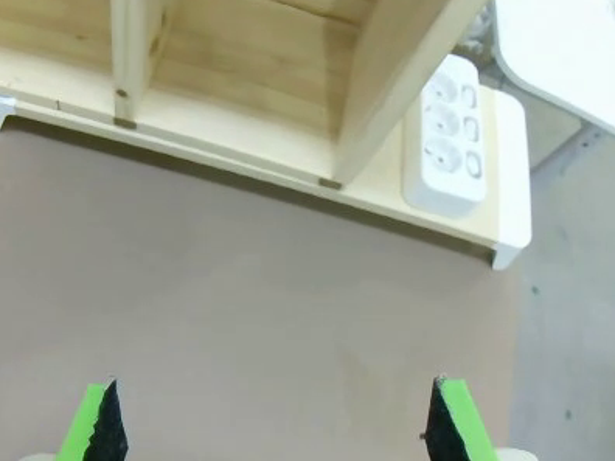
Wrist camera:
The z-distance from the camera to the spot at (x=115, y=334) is 17.9 in.
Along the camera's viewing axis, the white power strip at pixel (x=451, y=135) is 20.6 in out.
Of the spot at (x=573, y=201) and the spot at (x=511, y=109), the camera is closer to the spot at (x=511, y=109).
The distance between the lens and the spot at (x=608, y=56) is 33.4 in.
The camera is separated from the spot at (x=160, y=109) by 18.5 in.
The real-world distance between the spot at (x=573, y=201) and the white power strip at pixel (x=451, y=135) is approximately 63.2 in.
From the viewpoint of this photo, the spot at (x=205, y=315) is 19.1 in away.
